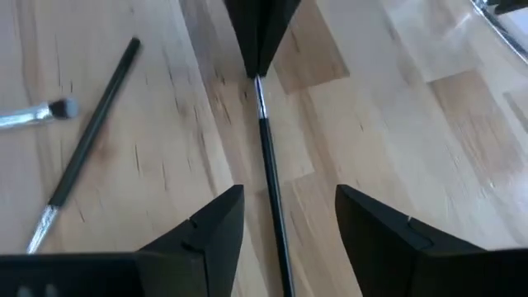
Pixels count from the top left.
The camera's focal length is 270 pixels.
Operator: In the camera image, which side of the gripper is the thin brush at (58, 200) on: left or right?
Robot: left
Operator: Can you tell me which way the gripper should slide sideways to avoid the silvery-ferruled brush at (61, 110)?
Robot: right
Operator: As seen in the frame, should the thin brush at (58, 200) be carried up or down to reach the silvery-ferruled brush at (61, 110)?
Robot: up
